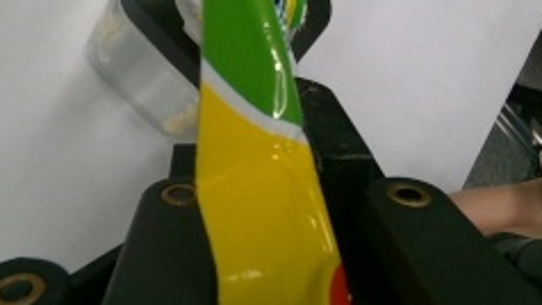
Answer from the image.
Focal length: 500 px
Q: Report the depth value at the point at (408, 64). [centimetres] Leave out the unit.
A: 35.0
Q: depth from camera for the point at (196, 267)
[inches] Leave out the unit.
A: 2.6
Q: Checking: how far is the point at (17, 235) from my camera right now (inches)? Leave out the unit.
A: 8.3
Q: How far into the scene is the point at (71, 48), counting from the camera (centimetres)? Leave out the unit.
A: 23.2
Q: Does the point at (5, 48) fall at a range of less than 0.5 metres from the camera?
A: yep
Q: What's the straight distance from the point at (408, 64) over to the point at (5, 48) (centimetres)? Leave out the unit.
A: 25.7
